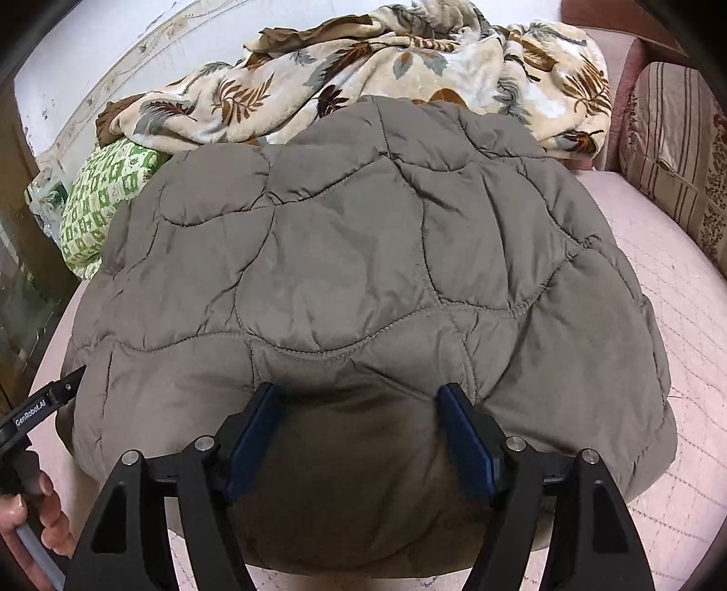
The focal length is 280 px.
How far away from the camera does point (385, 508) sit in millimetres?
91

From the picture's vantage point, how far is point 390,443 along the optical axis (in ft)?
0.335

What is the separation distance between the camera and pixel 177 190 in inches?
6.32

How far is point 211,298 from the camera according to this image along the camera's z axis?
0.136 m

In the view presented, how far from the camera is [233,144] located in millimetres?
184

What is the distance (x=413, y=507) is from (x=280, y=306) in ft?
0.352

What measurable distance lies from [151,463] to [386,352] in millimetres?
101

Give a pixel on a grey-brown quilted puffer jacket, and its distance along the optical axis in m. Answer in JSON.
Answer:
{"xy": [385, 253], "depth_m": 0.135}

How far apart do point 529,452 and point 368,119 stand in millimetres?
205

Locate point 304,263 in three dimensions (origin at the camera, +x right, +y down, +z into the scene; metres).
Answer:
(-0.028, -0.026, 0.140)

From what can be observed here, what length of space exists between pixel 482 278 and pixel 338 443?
0.326 ft

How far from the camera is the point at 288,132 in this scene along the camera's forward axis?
341 millimetres

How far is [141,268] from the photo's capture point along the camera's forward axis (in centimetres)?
14.0

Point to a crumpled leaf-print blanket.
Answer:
[385,68]

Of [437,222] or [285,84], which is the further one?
[285,84]

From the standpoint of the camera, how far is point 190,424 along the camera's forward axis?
10.6 centimetres

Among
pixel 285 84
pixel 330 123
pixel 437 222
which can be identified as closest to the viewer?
pixel 437 222

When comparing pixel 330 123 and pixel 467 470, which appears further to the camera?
pixel 330 123

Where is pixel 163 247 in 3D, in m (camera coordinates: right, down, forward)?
(-0.129, -0.044, 0.148)

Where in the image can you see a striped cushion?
[673, 150]
